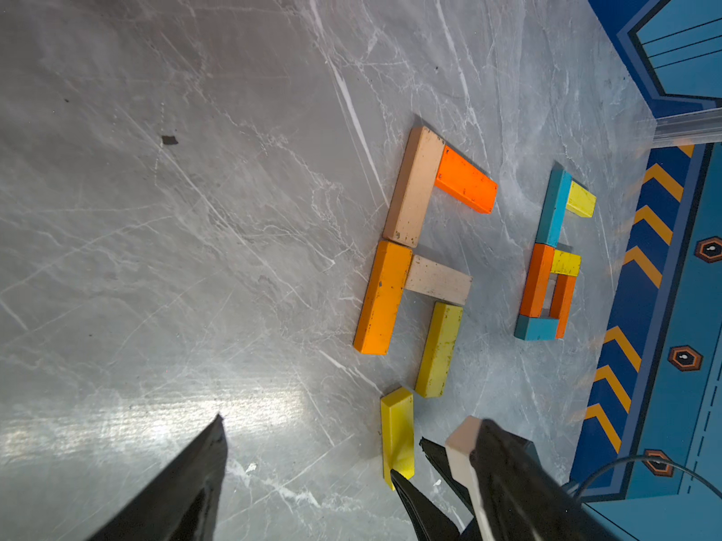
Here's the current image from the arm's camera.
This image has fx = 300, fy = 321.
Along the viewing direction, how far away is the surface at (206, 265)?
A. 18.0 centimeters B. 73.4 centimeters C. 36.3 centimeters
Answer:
A
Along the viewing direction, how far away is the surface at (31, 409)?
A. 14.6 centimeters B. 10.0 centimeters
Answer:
A
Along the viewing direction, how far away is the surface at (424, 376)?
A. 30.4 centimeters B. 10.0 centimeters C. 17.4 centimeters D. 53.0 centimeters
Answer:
A
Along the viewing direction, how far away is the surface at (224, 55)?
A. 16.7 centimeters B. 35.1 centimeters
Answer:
A
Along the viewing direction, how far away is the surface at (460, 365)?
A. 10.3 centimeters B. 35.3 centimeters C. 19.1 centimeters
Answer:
B
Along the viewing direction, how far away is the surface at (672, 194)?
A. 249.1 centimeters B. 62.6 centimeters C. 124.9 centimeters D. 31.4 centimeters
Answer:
B
